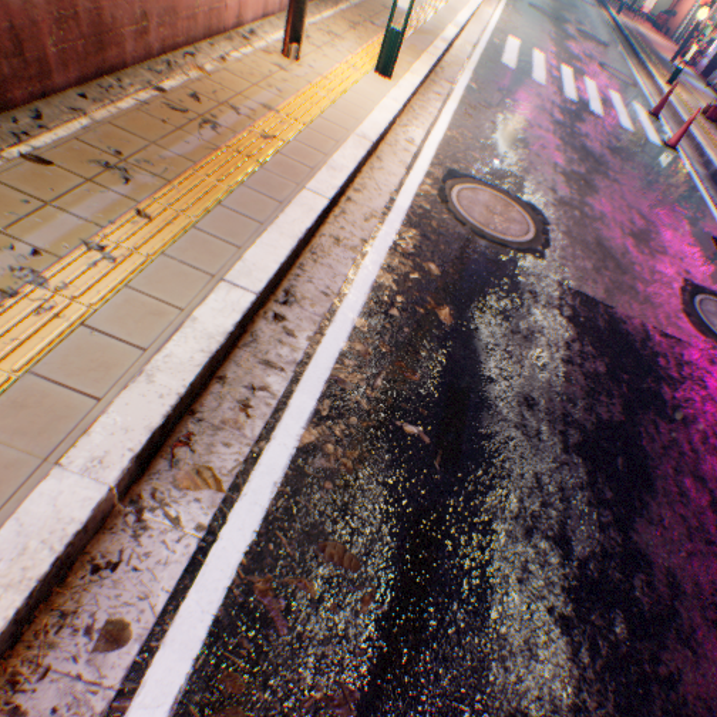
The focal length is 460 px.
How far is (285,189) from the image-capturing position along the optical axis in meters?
3.74

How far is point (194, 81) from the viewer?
4455 millimetres

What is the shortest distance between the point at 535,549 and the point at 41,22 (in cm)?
447

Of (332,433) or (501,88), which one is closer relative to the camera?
(332,433)

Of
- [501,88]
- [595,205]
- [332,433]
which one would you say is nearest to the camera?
[332,433]

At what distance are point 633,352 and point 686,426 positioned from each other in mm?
835

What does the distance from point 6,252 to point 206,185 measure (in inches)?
53.2

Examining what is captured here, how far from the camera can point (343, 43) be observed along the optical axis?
6.61 metres

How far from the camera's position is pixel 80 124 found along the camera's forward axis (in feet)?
11.4

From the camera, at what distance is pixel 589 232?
5.66m

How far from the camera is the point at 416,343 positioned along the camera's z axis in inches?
131

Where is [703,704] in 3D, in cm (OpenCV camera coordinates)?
(181, 182, 211)

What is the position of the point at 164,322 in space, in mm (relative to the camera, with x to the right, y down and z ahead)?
(-1016, -181, 2533)

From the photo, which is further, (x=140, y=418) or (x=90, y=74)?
(x=90, y=74)

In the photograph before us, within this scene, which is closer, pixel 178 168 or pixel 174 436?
pixel 174 436

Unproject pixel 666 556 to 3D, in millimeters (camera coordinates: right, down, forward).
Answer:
(1977, 1274, 2673)

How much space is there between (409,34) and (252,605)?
29.5 ft

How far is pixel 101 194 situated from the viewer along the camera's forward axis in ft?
10.1

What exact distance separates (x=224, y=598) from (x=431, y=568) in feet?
3.26

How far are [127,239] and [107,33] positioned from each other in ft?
6.67

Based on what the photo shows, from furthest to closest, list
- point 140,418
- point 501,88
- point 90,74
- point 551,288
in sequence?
point 501,88
point 551,288
point 90,74
point 140,418

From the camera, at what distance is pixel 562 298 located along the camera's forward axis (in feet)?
14.4

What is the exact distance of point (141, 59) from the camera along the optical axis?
424cm
